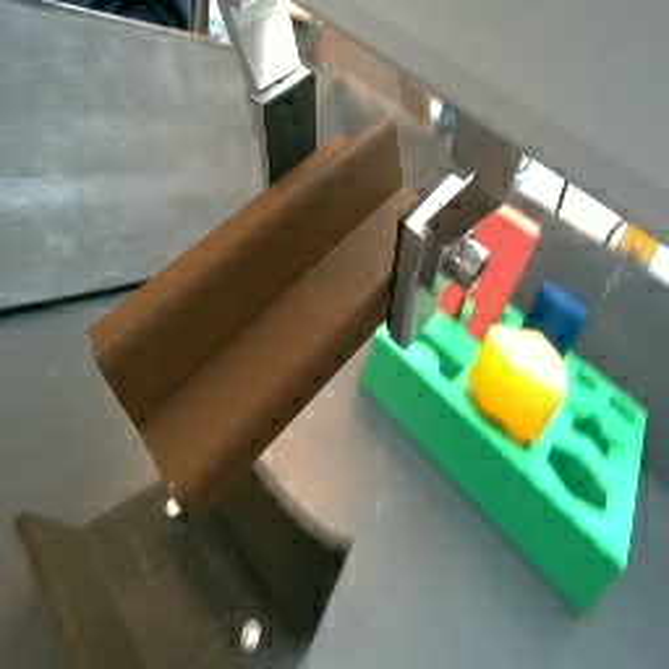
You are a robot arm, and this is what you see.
**Question:** checking depth order, pixel (581, 257) or pixel (565, 565) nearer the camera?
**Answer:** pixel (565, 565)

**Question:** checking depth order, pixel (293, 244) or pixel (283, 649) nearer the camera?
**Answer:** pixel (293, 244)

**Question:** checking depth order, pixel (111, 578) or pixel (497, 372) nearer the camera?
**Answer:** pixel (111, 578)

**Question:** At what distance from the camera does pixel (531, 393) appear? Measure in cm.
**Answer:** approximately 31.3 cm

**Question:** Roughly how far is pixel (497, 372) from pixel (565, 565) in the actual scene? Measure in cm.
**Answer:** approximately 12.0 cm

**Question:** Pixel (581, 257) is how far from pixel (111, 578)? Measure in cm.
**Answer:** approximately 53.6 cm

